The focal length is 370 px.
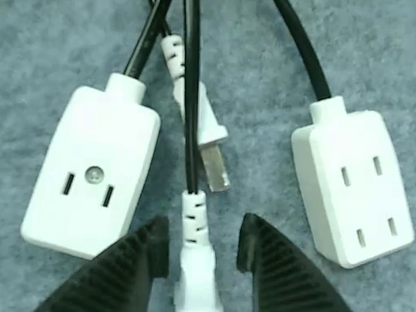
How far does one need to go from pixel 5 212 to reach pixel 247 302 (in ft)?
0.311

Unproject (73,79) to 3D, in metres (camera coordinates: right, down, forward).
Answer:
(-0.048, -0.027, 0.134)

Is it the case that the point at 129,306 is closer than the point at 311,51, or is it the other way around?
the point at 129,306

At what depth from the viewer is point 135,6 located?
138 mm

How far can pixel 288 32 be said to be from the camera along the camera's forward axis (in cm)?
14.8

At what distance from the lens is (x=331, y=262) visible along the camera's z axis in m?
0.151

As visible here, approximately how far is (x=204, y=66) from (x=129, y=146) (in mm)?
46

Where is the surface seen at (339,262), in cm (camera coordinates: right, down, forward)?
(4.6, 3.7, 13.2)

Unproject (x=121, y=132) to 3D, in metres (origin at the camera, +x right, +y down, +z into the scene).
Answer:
(-0.027, -0.007, 0.118)

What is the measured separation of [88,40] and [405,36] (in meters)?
0.125

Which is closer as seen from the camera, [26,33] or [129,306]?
[129,306]

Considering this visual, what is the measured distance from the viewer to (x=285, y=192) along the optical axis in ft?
0.485

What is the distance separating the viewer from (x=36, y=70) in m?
0.132

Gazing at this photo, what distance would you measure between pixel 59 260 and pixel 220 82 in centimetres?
8.8

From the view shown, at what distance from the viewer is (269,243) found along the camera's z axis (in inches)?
4.45

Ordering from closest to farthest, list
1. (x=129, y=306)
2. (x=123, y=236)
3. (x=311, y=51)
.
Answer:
(x=129, y=306)
(x=123, y=236)
(x=311, y=51)

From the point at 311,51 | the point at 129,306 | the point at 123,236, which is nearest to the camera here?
the point at 129,306

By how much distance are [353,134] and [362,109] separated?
0.088 ft

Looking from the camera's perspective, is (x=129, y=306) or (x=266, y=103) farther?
(x=266, y=103)

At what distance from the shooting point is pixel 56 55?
0.133m

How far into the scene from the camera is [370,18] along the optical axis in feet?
0.503

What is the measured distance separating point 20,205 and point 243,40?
0.101 meters

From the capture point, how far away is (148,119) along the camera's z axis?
0.392ft
